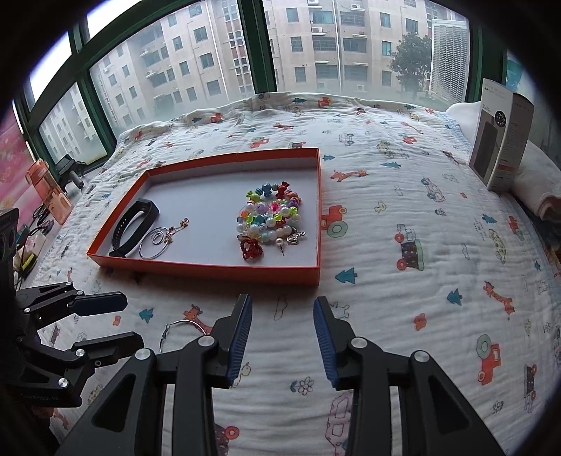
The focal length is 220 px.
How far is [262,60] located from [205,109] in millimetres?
203

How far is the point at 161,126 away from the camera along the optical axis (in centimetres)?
48.8

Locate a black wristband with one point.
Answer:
(135,225)

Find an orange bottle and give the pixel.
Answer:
[49, 189]

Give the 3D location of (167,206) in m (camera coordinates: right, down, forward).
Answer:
(-0.165, -0.053, 0.278)

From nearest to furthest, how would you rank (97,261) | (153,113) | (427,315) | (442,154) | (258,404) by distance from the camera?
(258,404), (427,315), (97,261), (442,154), (153,113)

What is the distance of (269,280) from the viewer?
17.3cm

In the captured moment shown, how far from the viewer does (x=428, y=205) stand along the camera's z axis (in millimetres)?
214

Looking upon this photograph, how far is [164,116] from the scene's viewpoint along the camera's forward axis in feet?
1.683

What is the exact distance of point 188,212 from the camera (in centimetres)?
26.0

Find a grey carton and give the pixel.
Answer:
(501, 140)

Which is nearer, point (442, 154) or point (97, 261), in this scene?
point (97, 261)

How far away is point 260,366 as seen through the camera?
13.8cm

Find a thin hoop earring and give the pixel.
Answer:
(189, 322)

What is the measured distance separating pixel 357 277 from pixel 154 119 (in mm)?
723

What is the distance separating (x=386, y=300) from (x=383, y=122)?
15.21 inches

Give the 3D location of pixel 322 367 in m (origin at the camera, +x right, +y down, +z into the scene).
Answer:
(0.029, 0.088, 0.132)

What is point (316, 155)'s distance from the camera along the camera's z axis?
0.271 metres

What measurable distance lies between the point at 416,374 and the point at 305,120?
46.1cm

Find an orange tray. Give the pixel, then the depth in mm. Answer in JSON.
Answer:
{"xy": [210, 268], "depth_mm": 168}

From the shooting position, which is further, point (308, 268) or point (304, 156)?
point (304, 156)

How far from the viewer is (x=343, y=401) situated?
0.113 metres
